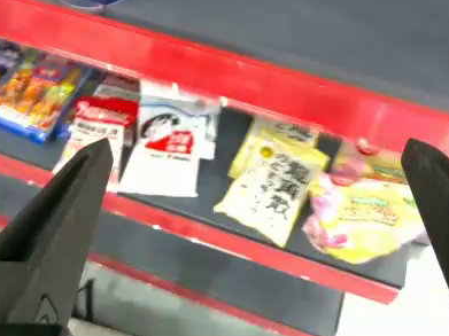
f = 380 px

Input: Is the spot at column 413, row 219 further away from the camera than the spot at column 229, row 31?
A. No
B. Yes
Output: B.
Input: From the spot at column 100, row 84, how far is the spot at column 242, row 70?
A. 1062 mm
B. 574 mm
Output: B.
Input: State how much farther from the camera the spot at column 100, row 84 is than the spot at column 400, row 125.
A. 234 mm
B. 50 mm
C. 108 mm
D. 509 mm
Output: D.
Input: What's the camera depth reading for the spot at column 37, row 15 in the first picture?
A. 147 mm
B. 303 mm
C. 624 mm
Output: B.
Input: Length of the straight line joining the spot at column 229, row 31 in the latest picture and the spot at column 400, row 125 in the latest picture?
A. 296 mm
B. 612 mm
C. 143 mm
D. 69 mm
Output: C.
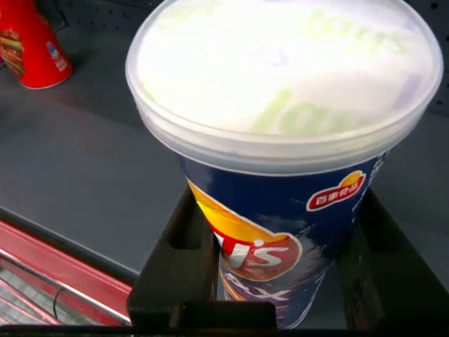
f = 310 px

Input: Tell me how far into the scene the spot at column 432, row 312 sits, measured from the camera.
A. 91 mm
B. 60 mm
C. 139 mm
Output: B.
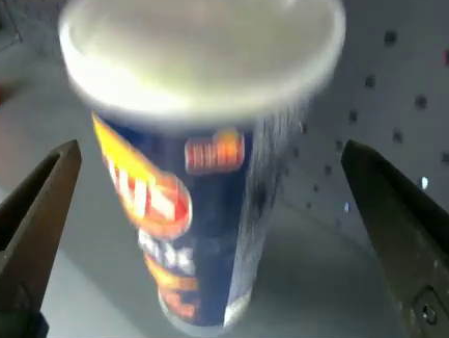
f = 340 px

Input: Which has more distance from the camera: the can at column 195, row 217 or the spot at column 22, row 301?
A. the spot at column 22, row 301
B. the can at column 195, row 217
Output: B.
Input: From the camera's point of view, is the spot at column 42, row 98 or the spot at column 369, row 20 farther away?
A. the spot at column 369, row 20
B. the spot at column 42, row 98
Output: B.
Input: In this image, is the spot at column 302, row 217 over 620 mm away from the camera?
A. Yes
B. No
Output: B.
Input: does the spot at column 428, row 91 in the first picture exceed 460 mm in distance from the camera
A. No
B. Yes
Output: A.
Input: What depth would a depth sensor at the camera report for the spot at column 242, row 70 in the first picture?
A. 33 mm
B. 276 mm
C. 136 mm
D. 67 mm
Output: B.
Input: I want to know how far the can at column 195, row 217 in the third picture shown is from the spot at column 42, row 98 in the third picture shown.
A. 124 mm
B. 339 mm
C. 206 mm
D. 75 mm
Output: B.
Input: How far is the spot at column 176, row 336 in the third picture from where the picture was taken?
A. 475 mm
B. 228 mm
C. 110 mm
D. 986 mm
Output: B.
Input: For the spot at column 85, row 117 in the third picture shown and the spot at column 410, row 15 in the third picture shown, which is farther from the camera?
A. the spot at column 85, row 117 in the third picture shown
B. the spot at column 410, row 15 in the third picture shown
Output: A.
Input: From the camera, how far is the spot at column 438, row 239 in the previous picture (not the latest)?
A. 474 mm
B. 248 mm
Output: B.
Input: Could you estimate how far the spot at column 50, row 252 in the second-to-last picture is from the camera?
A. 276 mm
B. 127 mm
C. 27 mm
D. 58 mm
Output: A.
